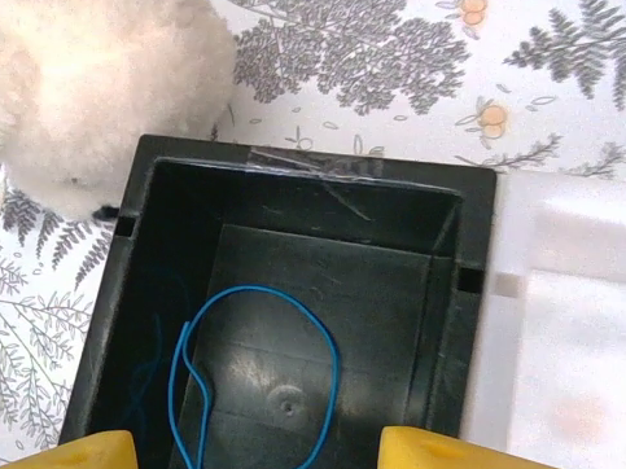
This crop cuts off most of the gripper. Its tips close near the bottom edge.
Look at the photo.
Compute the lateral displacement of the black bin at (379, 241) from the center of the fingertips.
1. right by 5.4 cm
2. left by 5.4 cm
1. right by 5.4 cm
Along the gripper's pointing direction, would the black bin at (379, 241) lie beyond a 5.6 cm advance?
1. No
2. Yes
2. Yes
